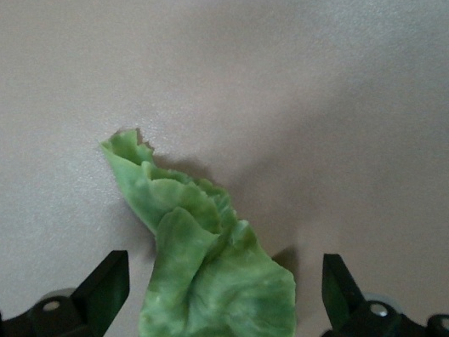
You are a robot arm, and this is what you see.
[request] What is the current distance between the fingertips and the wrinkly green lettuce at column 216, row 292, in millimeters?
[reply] Close to 14 mm.
